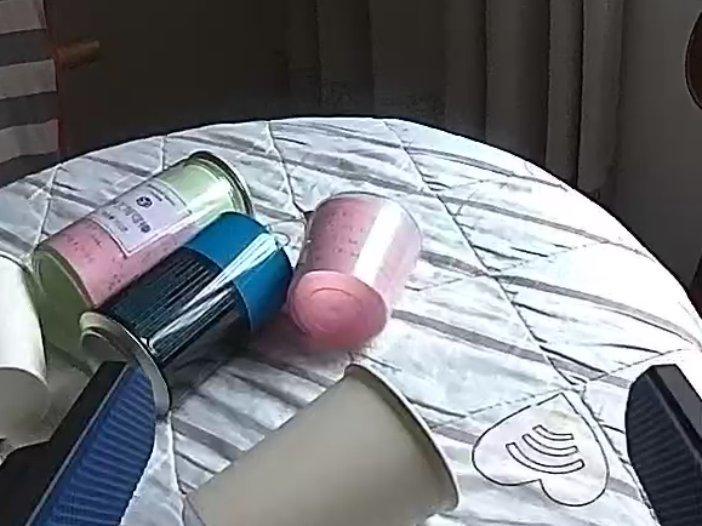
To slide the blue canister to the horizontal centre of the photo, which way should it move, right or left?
right
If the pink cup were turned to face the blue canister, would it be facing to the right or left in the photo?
left
